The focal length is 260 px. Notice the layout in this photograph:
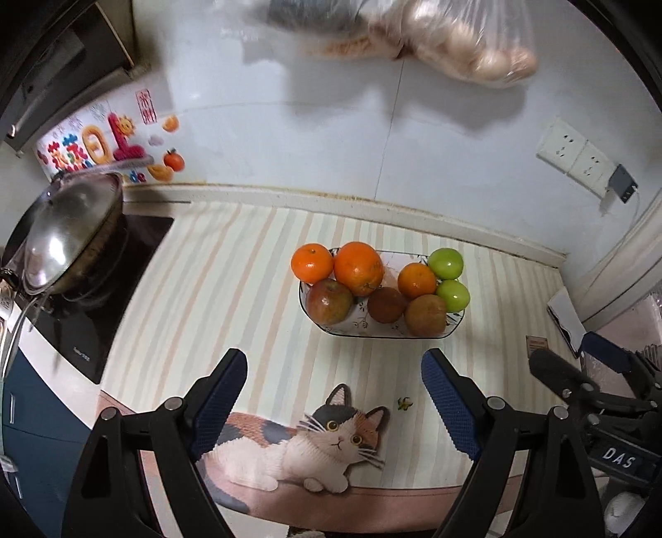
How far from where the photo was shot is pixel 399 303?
358mm

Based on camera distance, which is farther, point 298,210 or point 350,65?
point 298,210

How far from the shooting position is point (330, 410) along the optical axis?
1.066 feet

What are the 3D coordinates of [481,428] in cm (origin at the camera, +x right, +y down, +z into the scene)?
(4.9, 4.8, 6.2)

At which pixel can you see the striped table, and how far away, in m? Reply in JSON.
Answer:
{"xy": [215, 290], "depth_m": 0.412}

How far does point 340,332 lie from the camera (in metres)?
0.362

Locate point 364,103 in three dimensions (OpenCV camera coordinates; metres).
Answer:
(0.048, -0.267, 0.315)

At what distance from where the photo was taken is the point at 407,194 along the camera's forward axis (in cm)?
45.4

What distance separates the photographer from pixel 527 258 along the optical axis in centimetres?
50.1

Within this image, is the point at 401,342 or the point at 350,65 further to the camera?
the point at 401,342

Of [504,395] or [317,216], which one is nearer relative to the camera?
[504,395]

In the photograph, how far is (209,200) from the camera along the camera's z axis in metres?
0.521

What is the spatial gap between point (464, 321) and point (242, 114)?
0.532 metres

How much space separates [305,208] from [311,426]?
0.407 m

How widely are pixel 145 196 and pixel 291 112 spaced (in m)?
0.472

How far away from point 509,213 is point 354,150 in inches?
13.59

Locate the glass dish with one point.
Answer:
(453,327)

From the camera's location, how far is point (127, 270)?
417 millimetres

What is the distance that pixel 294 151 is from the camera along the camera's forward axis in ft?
1.348
